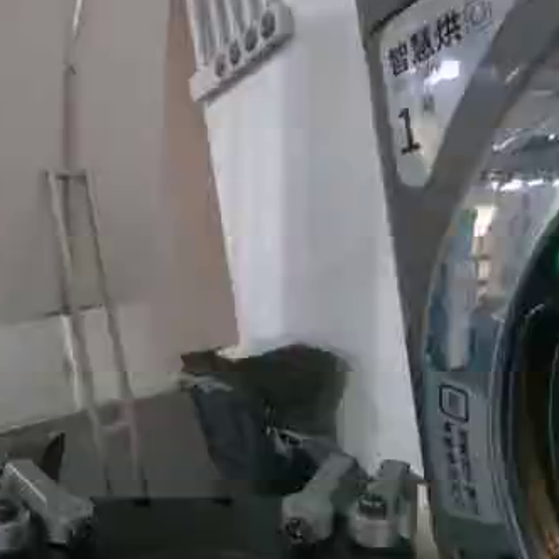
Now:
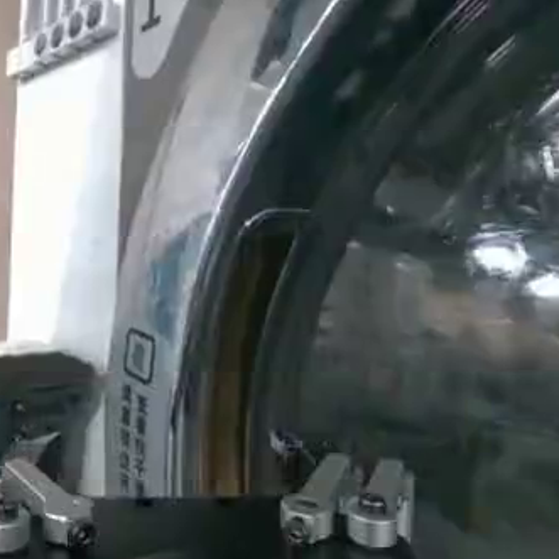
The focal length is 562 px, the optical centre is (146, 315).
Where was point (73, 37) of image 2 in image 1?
[251, 51]
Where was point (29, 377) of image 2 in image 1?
[273, 373]
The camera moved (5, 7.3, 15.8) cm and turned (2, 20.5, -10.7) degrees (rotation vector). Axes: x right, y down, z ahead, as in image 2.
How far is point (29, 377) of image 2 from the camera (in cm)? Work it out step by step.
Same point in image 1: (273, 373)
Lens distortion: small
Without the rotation = (273, 373) rotated by (-2, -20.5, 10.7) degrees = (56, 396)
Disparity in x = 56 - 29 = 27 px
Pixels from centre = 56 - 146 = -90 px
Depth = (focal length × move right - pixels from centre × move ahead) / disparity = (562 × 5 - (-90) × 15.8) / 27 = (2810 - (-1422)) / 27 = 4232 / 27 = 156.7 cm
